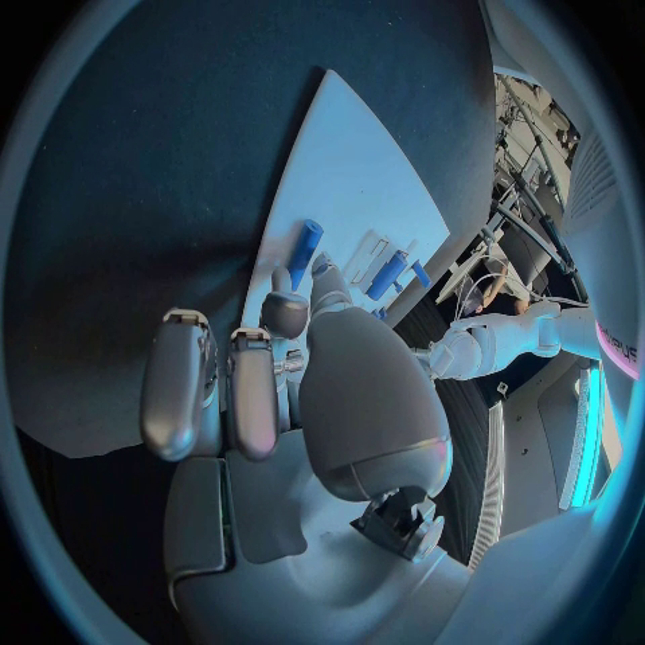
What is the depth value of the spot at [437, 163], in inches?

6 inches

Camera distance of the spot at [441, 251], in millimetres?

383 millimetres

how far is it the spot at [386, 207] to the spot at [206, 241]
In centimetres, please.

16 centimetres

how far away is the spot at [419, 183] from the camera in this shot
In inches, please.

6 inches

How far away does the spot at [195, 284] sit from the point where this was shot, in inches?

4 inches

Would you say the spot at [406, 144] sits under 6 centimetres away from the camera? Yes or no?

no

